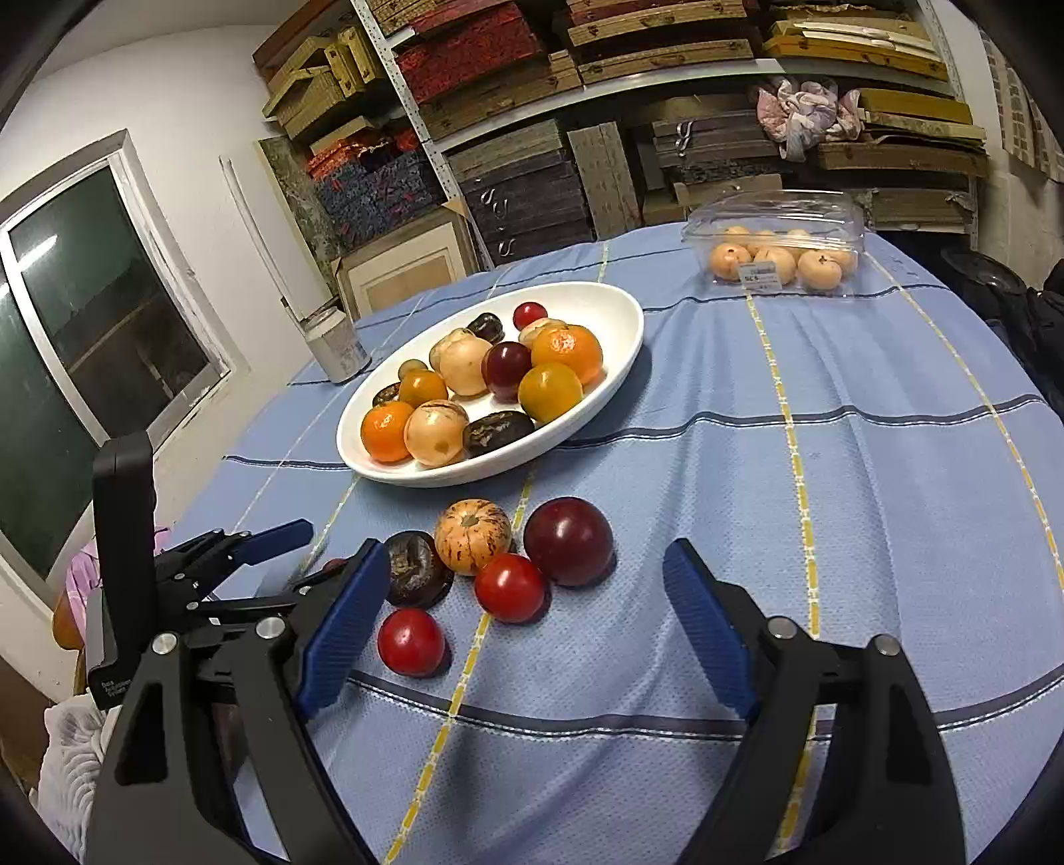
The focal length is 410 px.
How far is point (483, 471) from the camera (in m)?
0.224
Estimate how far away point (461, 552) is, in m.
0.184
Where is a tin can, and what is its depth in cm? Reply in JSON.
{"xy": [336, 346], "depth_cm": 47.3}
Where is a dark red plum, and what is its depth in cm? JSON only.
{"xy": [569, 543], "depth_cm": 16.5}
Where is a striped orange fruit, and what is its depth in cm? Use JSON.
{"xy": [474, 536], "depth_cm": 18.7}
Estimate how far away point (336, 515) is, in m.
0.289
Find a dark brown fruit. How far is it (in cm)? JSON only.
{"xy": [416, 569], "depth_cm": 19.6}
